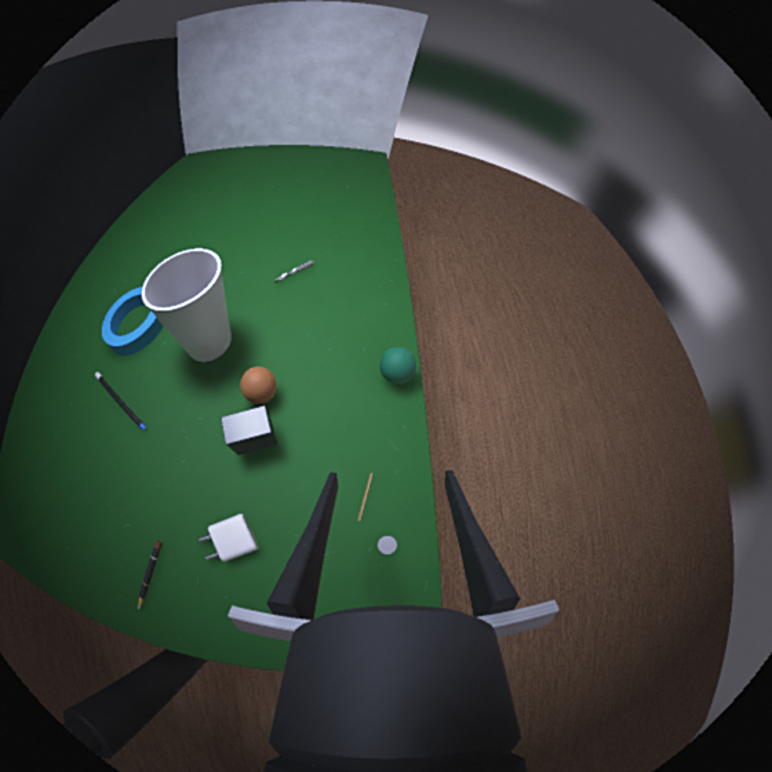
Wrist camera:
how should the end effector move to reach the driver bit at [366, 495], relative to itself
left by 24 mm; down by 78 mm; forward by 80 mm
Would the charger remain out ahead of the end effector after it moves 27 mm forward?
no
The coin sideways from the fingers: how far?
left by 3 mm
